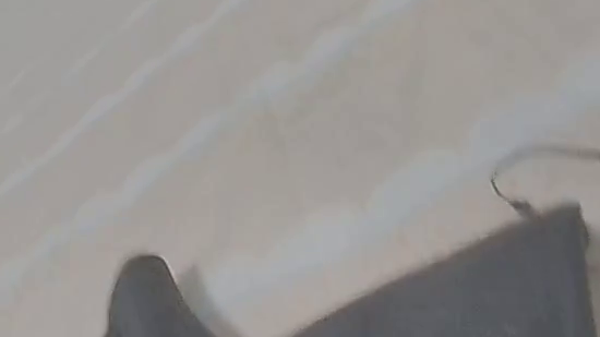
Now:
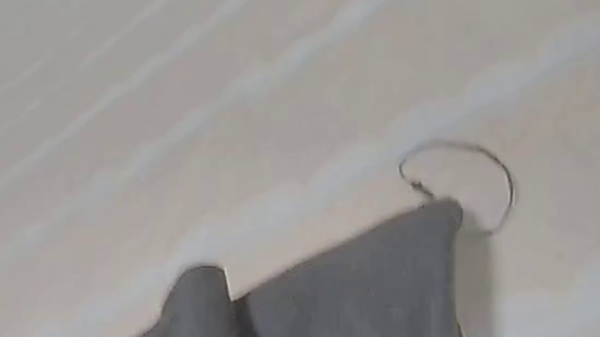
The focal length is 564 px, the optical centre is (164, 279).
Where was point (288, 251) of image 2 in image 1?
[346, 285]
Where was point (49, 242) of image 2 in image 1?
[33, 284]
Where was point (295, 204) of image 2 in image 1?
[350, 233]
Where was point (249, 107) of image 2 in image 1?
[273, 112]
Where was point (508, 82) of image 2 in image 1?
out of view
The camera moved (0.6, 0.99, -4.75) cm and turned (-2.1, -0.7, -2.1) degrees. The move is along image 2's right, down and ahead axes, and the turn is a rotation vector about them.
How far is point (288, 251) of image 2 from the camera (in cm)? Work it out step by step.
In image 1: (346, 285)
Lens distortion: small
With the camera's turn undone = (346, 285) rotated by (2.1, 0.7, 2.1) degrees = (354, 271)
Shift in x = 354 - 288 = 66 px
Pixels from centre = 354 - 164 = 190 px
Depth = (focal length * move right - pixels from centre * move ahead) / shift = (564 * 0.6 - 190 * (-4.75)) / 66 = (338.4 - (-902.5)) / 66 = 1240.9 / 66 = 18.8 cm
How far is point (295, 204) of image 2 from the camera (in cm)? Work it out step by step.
In image 1: (350, 233)
Lens distortion: small
With the camera's turn undone = (350, 233) rotated by (2.1, 0.7, 2.1) degrees = (360, 219)
Shift in x = 360 - 295 = 65 px
Pixels from centre = 360 - 164 = 196 px
Depth = (focal length * move right - pixels from centre * move ahead) / shift = (564 * 0.6 - 196 * (-4.75)) / 65 = (338.4 - (-931)) / 65 = 1269.4 / 65 = 19.5 cm
